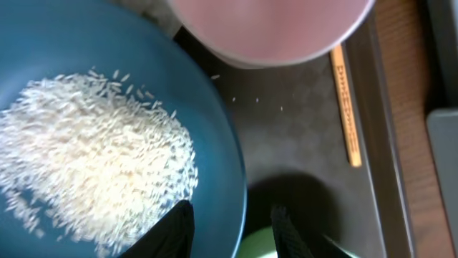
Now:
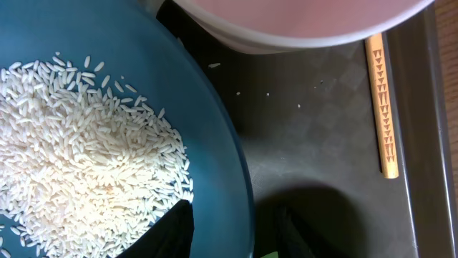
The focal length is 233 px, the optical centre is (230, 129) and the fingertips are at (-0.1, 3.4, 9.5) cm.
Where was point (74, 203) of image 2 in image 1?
[101, 186]
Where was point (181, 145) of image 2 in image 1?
[188, 139]
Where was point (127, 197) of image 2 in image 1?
[144, 182]
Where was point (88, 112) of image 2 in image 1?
[116, 113]
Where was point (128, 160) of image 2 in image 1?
[146, 151]
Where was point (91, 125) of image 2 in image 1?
[118, 123]
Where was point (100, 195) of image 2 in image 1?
[123, 180]
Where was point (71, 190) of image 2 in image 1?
[100, 176]
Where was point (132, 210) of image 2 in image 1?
[148, 193]
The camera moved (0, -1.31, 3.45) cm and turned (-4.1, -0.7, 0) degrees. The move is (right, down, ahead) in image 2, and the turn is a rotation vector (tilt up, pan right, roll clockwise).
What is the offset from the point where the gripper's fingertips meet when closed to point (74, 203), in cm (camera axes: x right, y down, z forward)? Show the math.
In image 1: (101, 186)
Lens distortion: small
Without the rotation = (101, 186) rotated by (4.1, 0.7, 0) degrees = (107, 168)
Parallax in y = 168 - 203 = -35 px
Pixels from centre = 168 - 129 = 39 px
Depth = (focal length × move down - pixels from centre × move ahead) / parallax = (233 × (-1.31) - 39 × 3.45) / (-35) = (-305.23 - 134.55) / (-35) = -439.78 / (-35) = 12.6 cm
Right of the camera ≈ -8.6 cm
Down from the camera ≈ 4.0 cm
From the fingertips = (right, down, depth) - fingertips = (-8.6, 4.0, 12.6) - (-0.1, 3.4, 9.5) = (-8.5, 0.6, 3.1) cm
Between the fingers? no
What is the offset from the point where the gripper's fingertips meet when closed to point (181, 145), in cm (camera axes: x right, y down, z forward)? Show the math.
In image 1: (188, 139)
Lens distortion: small
Without the rotation = (188, 139) rotated by (4.1, 0.7, 0) degrees = (191, 122)
Parallax in y = 122 - 145 = -23 px
Pixels from centre = 122 - 129 = -7 px
Depth = (focal length × move down - pixels from centre × move ahead) / parallax = (233 × (-1.31) - (-7) × 3.45) / (-23) = (-305.23 - (-24.15)) / (-23) = -281.08 / (-23) = 12.2 cm
Right of the camera = (x - centre x) × depth / focal length = (181 - 230) × 12.2 / 233 = -2.6 cm
Down from the camera = (y - centre y) × depth / focal length = (145 - 129) × 12.2 / 233 = 0.8 cm
From the fingertips = (right, down, depth) - fingertips = (-2.6, 0.8, 12.2) - (-0.1, 3.4, 9.5) = (-2.5, -2.6, 2.7) cm
Between the fingers? no
